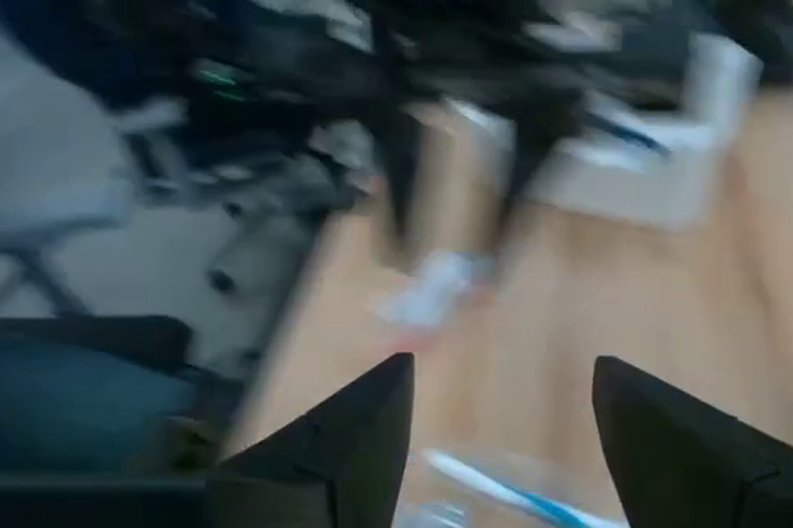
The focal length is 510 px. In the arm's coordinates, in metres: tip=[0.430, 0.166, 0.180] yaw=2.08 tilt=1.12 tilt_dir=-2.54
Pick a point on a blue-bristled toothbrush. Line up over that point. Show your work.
Blue-bristled toothbrush: at (567, 517)
Spot straight below the gripper: below the image
Error right in the image ≈ 0.009 m
Error up in the image ≈ 0.028 m
Image right, in the arm's axes = (cos(yaw), sin(yaw)) = (cos(2.08), sin(2.08)) = (-0.487, 0.873)
Image up, in the arm's axes = (-sin(yaw), cos(yaw)) = (-0.873, -0.487)
Move = error right × image right + error up × image up = 0.009 × (-0.487, 0.873) + 0.028 × (-0.873, -0.487) = (-0.029, -0.006) m
Goal = tip + move = (0.430, 0.166) + (-0.029, -0.006) = (0.401, 0.160) m
Length of the move = √((-0.029)² + (-0.006)²) = 0.030 m
Already lined up (within 0.02 m)? 0.030 ≥ 0.02, so no
